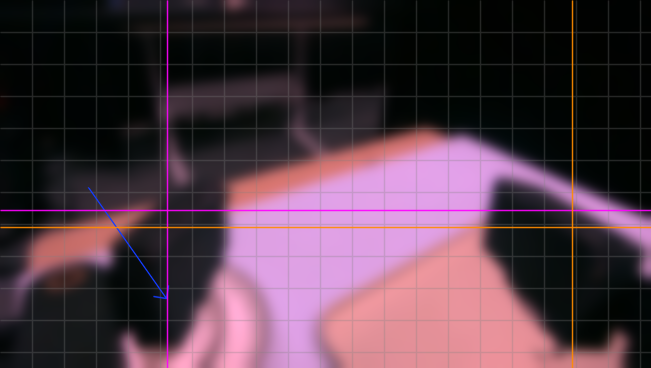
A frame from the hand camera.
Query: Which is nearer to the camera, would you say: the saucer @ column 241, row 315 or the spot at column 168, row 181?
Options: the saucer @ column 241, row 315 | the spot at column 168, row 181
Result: the saucer @ column 241, row 315
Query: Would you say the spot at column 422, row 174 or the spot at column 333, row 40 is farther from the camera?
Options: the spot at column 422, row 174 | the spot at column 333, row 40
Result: the spot at column 333, row 40
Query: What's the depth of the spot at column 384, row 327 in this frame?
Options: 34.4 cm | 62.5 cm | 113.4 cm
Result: 34.4 cm
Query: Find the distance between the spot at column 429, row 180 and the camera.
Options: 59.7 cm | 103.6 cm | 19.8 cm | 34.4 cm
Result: 59.7 cm
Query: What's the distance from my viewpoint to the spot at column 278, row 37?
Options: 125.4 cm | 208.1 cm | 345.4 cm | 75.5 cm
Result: 208.1 cm
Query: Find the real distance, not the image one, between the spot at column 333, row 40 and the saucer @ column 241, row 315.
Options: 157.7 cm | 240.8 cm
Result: 240.8 cm
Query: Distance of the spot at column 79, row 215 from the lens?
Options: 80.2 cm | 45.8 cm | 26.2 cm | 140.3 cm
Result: 140.3 cm
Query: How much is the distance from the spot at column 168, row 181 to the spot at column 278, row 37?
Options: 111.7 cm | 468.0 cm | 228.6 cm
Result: 111.7 cm
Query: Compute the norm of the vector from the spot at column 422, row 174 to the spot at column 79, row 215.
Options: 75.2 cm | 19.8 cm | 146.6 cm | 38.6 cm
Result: 146.6 cm
